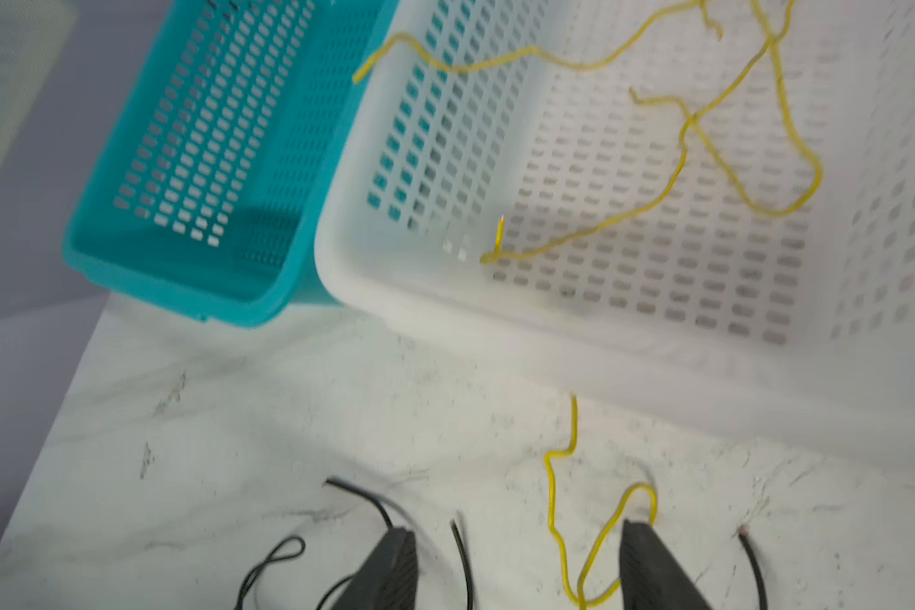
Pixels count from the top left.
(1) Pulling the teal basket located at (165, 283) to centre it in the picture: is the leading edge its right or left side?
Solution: right
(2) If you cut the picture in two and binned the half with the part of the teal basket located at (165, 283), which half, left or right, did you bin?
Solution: left
